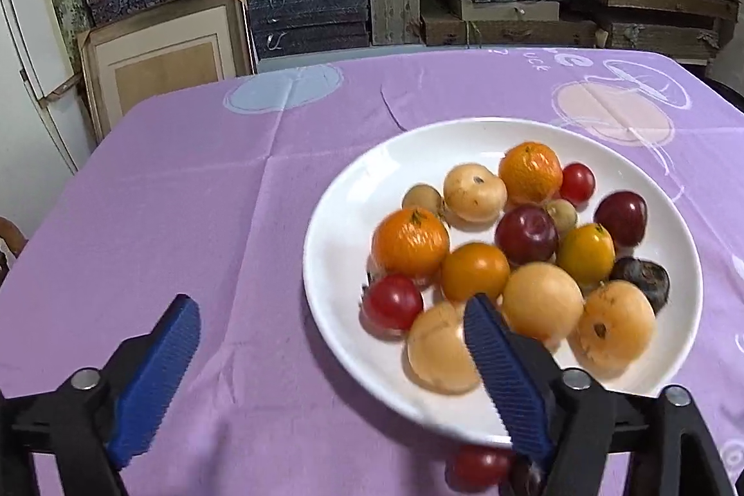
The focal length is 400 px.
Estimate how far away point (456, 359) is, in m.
0.163
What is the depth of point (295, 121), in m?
0.442
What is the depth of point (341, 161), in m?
0.366
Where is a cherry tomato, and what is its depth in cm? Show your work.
Position in the image: (393, 302)
Edges: (376, 324), (410, 279)
Span in pixels = sqrt((410 - 376)^2 + (324 - 279)^2) = 56 px
Actual span ≈ 3.0 cm
Depth = focal length * actual span / span in pixels = 400 * 3.0 / 56 = 21.4 cm
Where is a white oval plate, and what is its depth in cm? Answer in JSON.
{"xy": [372, 186], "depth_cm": 28.9}
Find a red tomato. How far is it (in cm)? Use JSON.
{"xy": [479, 468], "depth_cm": 13.3}
